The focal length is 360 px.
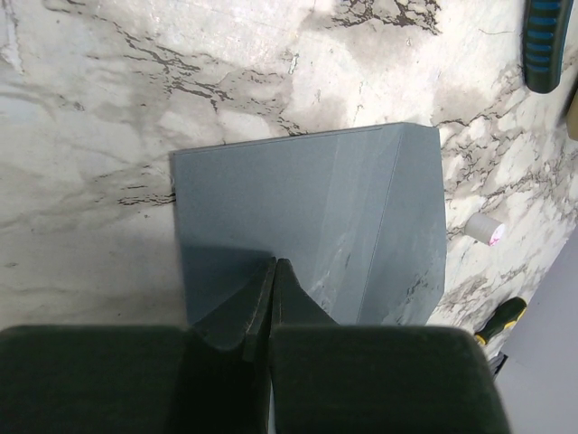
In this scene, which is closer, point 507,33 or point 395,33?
point 395,33

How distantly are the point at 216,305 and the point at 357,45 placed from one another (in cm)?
11.4

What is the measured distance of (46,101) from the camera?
81 millimetres

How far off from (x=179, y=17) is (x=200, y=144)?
3.4 cm

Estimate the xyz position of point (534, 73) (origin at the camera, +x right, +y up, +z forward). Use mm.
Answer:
(145, 88, 210)

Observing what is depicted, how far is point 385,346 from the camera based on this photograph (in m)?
0.032

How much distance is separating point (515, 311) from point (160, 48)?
1.691ft

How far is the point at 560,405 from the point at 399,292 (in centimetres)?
61.0

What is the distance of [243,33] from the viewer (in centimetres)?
10.2

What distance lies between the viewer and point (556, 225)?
1.549 feet

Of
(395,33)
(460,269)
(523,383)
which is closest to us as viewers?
(395,33)

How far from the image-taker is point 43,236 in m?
0.094

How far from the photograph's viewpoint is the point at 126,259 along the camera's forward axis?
0.112 meters

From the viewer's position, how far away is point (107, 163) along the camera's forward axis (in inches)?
3.77

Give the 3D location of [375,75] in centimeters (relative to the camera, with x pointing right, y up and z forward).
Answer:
(3.3, 5.9, 14.2)

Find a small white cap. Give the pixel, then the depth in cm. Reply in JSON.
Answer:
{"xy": [485, 229], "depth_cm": 26.3}

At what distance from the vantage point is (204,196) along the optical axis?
119 mm

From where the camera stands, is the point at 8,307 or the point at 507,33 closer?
the point at 8,307
